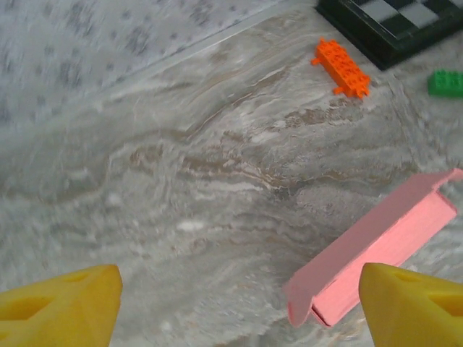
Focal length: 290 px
<question>Turn the picture upside down. Is the orange toy brick located at <352, 82> now to the right or left of the green brick located at <444, 83>?</question>
<answer>right</answer>
<question>If you're looking at the green brick located at <444, 83> in the image and want to look at the orange toy brick located at <352, 82> next, which way do you shift your gaze, left or right?</question>
<answer>left</answer>
